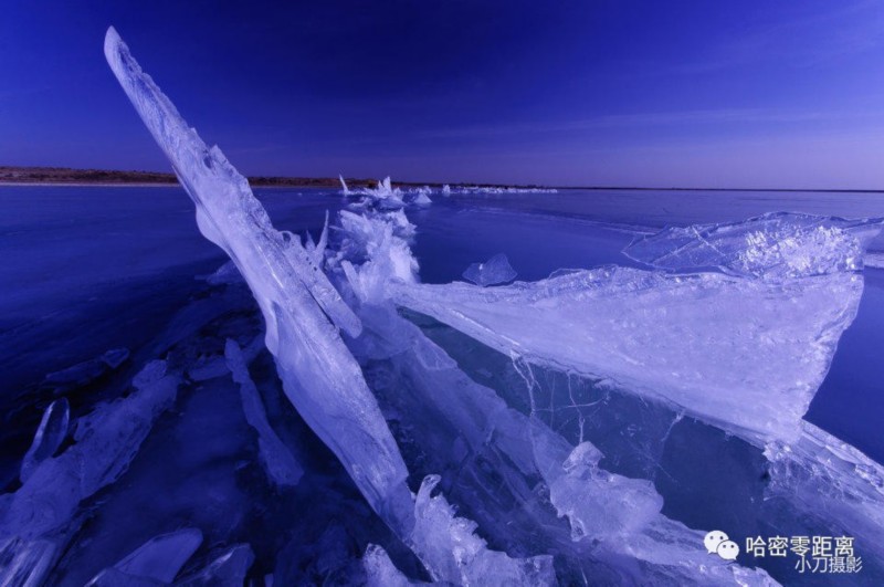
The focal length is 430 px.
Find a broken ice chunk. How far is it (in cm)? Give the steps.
Location: (282, 297)
Endpoints: (114, 32), (410, 523)
Span in pixels = √((410 − 114)² + (523 − 32)²) = 573 px
Actual span ≈ 85.0 cm
Depth = focal length × actual span / span in pixels = 430 × 85.0 / 573 = 63.8 cm
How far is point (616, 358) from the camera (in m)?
0.730
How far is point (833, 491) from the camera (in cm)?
61.8
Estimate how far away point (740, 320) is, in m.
0.705
